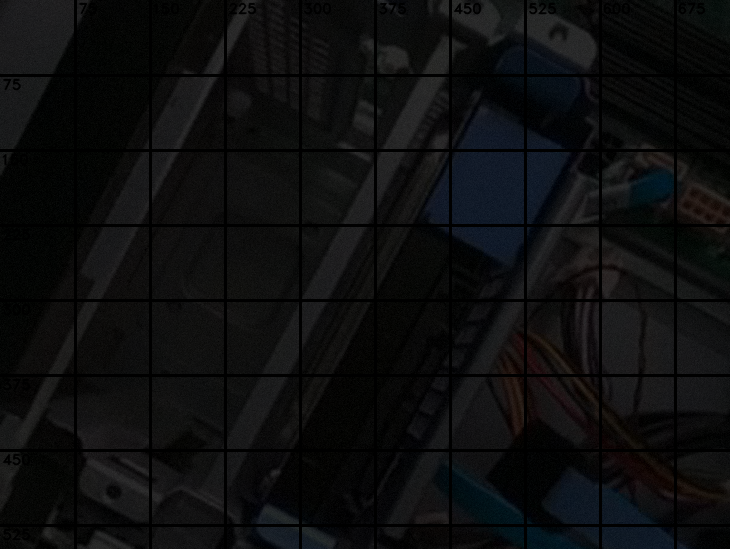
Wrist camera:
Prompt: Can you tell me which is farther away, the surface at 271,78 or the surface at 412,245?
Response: The surface at 271,78

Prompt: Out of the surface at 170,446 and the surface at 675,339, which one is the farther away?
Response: The surface at 675,339

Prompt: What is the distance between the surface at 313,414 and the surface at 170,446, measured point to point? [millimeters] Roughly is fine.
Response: 74 mm

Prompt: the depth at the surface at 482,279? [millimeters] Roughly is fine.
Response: 204 mm

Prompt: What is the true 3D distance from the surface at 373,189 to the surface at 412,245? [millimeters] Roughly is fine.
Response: 14 mm

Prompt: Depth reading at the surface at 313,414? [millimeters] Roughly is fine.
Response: 199 mm

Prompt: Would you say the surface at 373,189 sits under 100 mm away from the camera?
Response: Nope

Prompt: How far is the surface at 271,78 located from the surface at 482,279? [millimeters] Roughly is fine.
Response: 136 mm

